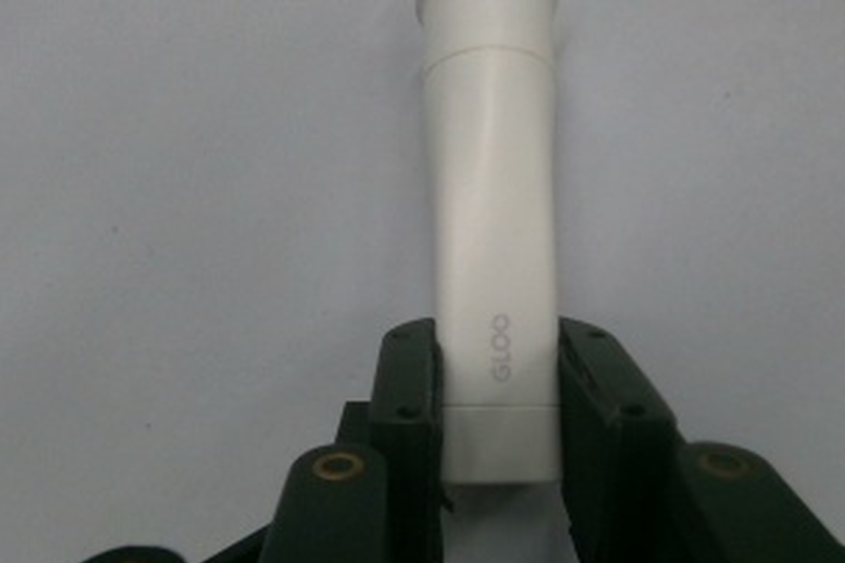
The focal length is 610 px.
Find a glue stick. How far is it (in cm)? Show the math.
Position in the image: (492, 299)
Endpoints: (436, 242), (553, 241)
Size in the image = √((553 − 436)² + (242 − 241)²) = 117 px
Real size ≈ 1.7 cm
Distance from the camera = focal length × real size / size in the image = 610 × 1.7 / 117 = 8.9 cm
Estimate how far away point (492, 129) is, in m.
0.086
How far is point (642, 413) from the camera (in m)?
0.069
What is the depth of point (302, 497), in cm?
6.4
